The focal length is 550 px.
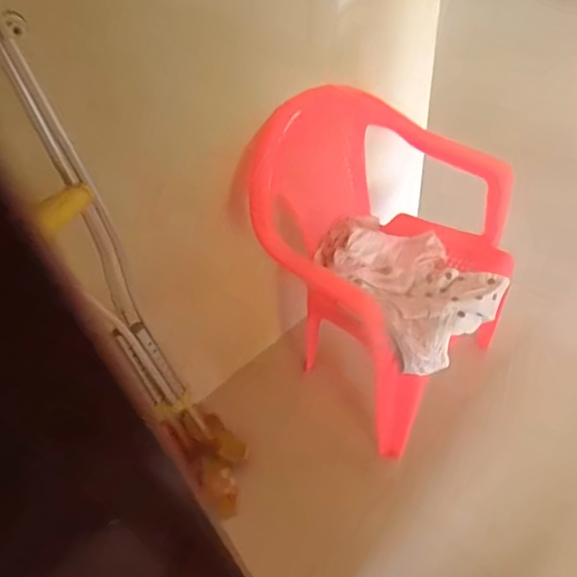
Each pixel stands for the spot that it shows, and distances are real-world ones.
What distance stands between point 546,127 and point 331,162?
1.453 m

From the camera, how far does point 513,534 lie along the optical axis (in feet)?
4.294

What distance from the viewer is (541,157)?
7.377 ft

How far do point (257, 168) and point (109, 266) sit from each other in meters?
0.392

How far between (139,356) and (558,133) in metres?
2.015

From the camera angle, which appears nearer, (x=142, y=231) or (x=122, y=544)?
(x=122, y=544)

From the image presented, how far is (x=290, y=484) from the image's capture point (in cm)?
146.3

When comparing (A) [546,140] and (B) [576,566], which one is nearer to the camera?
(B) [576,566]

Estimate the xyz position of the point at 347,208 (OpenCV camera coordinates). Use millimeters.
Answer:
(151, -206, 1405)

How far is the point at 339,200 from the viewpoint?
1380 mm

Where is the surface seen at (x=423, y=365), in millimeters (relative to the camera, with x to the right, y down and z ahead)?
(283, 161, 1143)

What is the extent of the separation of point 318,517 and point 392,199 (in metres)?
1.030

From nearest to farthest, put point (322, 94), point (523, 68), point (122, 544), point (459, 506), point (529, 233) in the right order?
1. point (122, 544)
2. point (322, 94)
3. point (459, 506)
4. point (529, 233)
5. point (523, 68)

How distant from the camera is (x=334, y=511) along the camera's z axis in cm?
143.7

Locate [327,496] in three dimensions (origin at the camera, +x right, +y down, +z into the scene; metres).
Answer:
(0.104, 0.553, 1.453)

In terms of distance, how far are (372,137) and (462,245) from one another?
1.815ft

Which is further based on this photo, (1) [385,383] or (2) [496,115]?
(2) [496,115]

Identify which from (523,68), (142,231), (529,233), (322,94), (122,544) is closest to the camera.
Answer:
(122,544)

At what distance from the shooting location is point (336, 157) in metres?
1.312

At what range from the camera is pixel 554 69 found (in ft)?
8.114

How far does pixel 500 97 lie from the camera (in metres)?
2.318

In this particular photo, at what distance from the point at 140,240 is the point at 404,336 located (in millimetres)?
999

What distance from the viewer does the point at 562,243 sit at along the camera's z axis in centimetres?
215.9
